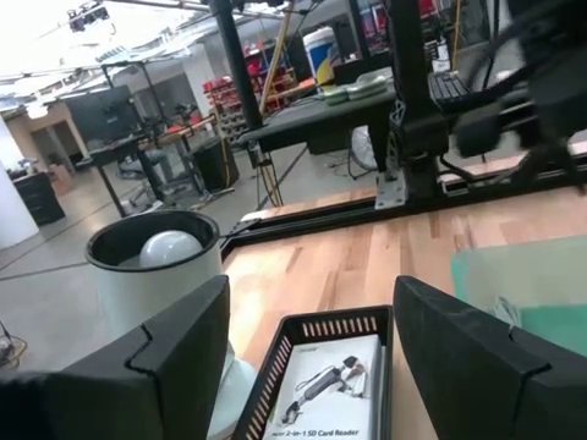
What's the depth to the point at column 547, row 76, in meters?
0.289
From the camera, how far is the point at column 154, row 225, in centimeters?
37.2
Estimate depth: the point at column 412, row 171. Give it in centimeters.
64.1
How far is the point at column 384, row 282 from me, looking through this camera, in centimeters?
52.9
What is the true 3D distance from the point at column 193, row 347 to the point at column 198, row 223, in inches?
11.8
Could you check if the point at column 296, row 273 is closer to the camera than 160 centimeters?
Yes
